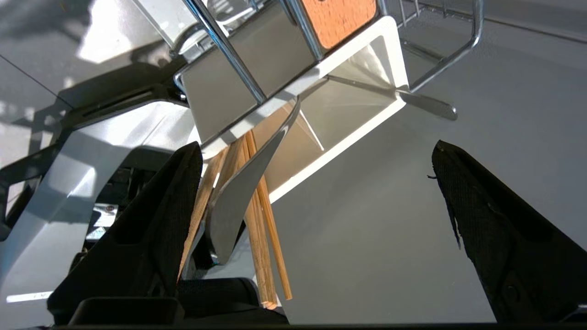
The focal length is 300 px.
**Question:** Give me the direct distance from pixel (144, 150) to pixel (173, 100). (Unit: mm)
**Answer:** About 103 mm

**Question:** Next, the distance between pixel (43, 14) and pixel (170, 94). (Unit: mm)
**Answer:** About 318 mm

**Question:** Compare the depth of pixel (43, 14) and pixel (58, 154). Which is farther?
**Answer:** Pixel (43, 14)

**Question:** Report the depth value at pixel (32, 192). (Unit: mm)
**Answer:** About 494 mm

